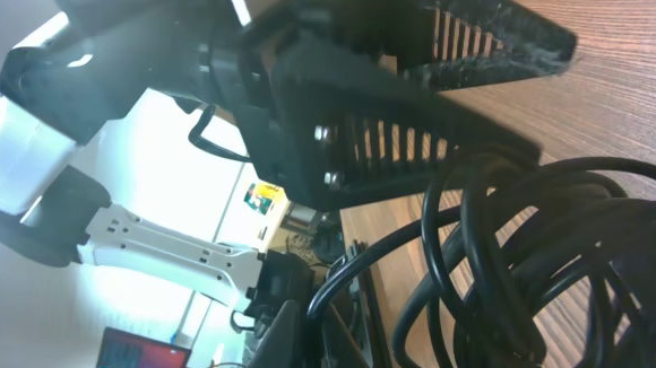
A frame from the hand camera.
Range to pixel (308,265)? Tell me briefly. Looks like 47.2 centimetres.
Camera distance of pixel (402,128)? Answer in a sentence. Its depth is about 10.8 centimetres.
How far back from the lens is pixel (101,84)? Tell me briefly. Roughly 19.5 centimetres.
